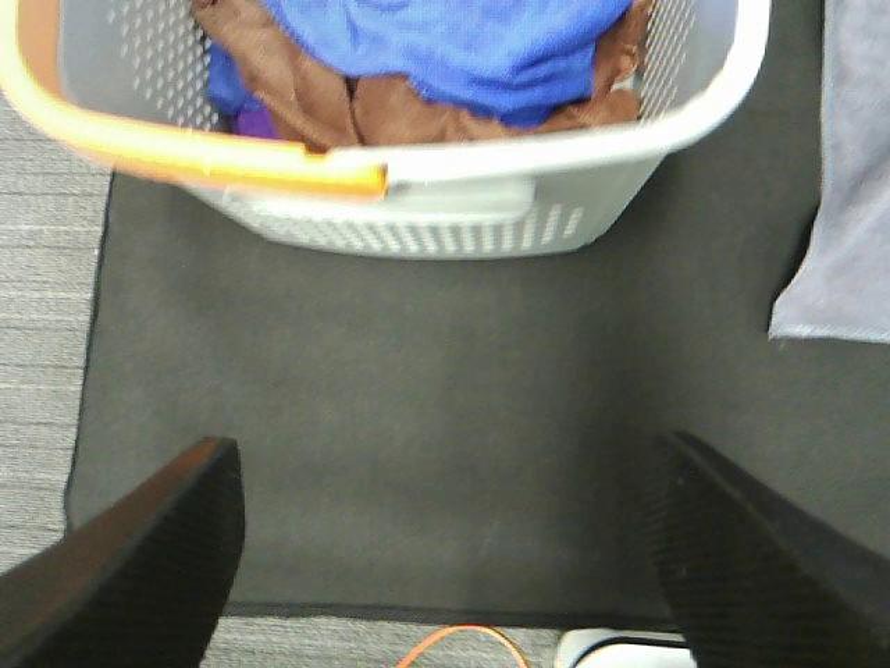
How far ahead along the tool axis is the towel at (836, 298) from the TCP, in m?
0.257 m.
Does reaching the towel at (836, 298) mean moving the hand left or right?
Right.
